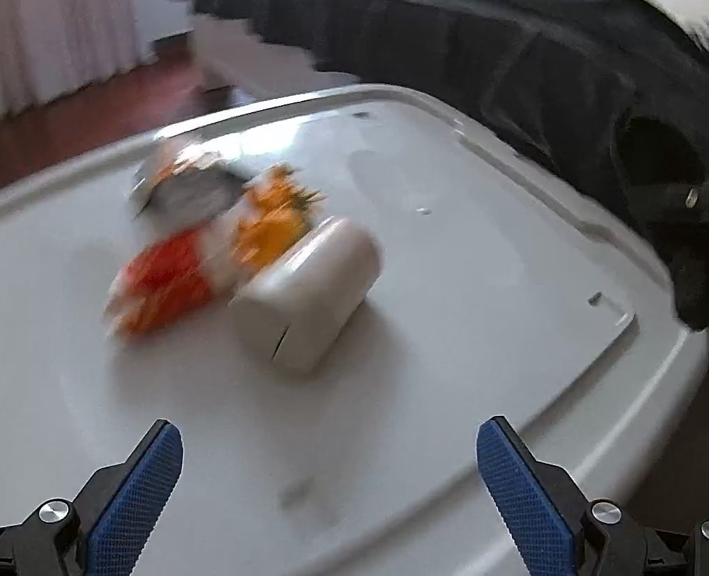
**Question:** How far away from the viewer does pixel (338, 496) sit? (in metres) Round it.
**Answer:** Looks like 0.16m.

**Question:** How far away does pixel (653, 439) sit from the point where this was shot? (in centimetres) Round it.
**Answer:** That's 18cm.

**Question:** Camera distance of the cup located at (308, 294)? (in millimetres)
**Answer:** 188mm, roughly.

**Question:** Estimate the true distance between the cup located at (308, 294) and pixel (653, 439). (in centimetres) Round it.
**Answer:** Looks like 20cm.

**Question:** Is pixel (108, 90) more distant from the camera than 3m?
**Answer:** No

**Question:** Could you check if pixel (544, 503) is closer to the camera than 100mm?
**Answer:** Yes

